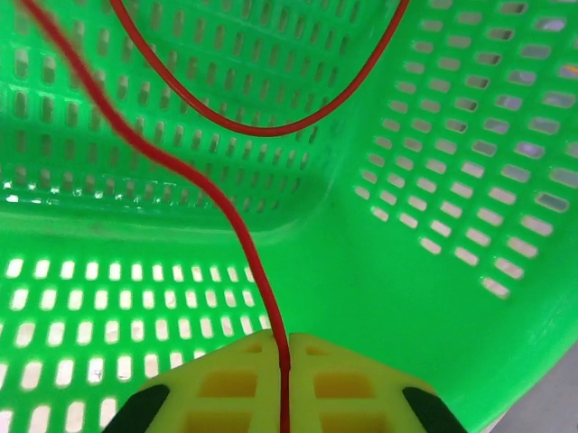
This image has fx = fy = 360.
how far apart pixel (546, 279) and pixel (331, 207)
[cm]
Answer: 8.2cm
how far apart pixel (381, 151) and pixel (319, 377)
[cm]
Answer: 9.7cm
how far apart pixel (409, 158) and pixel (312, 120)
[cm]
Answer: 3.9cm
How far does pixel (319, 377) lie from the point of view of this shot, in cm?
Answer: 7.1cm
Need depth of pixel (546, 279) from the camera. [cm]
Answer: 10.0cm
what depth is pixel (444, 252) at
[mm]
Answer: 122mm
